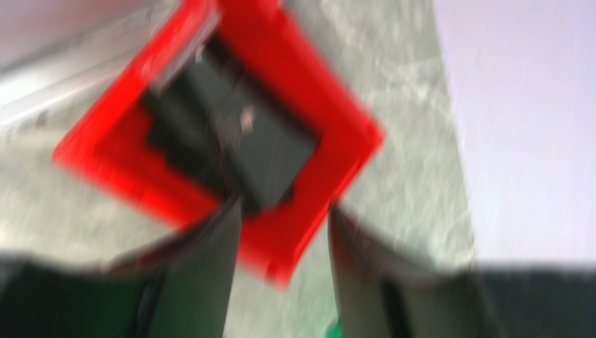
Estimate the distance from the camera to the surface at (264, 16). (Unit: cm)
~15.6 centimeters
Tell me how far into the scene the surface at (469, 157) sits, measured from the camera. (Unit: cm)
~38.8 centimeters
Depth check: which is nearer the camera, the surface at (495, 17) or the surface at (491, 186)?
the surface at (495, 17)
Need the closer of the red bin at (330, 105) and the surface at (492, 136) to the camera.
the red bin at (330, 105)
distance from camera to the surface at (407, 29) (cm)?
~30.4 centimeters
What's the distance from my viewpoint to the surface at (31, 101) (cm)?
~16.9 centimeters
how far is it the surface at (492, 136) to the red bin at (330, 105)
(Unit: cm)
~25.3 centimeters
